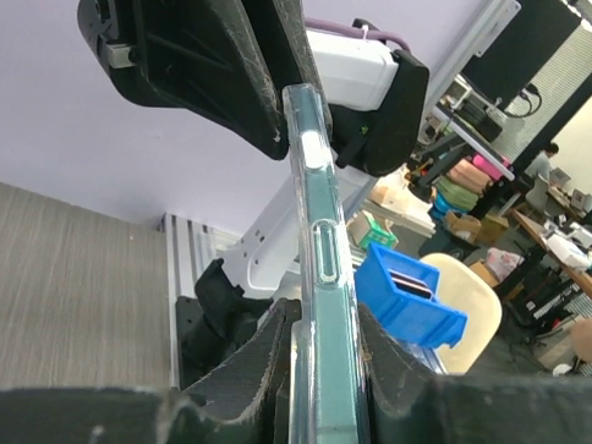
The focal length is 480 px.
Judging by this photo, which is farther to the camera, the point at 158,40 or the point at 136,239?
the point at 136,239

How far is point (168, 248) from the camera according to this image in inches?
31.22

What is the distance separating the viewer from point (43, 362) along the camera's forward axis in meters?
0.522

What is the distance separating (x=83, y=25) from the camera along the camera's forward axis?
24.3 cm

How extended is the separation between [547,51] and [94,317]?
2.957ft

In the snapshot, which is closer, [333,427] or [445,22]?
[333,427]

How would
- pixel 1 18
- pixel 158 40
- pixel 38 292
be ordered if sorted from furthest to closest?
pixel 1 18 > pixel 38 292 > pixel 158 40

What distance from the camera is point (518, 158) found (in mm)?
4856

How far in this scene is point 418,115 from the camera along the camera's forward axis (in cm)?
44.8

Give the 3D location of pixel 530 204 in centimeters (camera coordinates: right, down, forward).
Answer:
(252.8, -18.8, 500.5)

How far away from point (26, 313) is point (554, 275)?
4071 mm

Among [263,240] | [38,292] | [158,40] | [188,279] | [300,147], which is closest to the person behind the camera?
[300,147]

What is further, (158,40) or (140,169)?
(140,169)

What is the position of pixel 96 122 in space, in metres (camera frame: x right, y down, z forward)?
(-0.293, -0.145, 0.737)

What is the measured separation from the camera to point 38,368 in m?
0.514

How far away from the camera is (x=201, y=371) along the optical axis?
609 mm

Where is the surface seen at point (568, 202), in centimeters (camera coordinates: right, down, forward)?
(271.1, -19.9, 458.2)

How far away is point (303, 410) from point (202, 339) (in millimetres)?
556

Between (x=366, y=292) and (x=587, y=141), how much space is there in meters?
4.716

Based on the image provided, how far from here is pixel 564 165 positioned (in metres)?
4.768

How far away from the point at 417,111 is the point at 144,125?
1.530ft

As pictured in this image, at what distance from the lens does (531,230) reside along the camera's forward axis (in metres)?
2.950

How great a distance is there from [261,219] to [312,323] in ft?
1.536
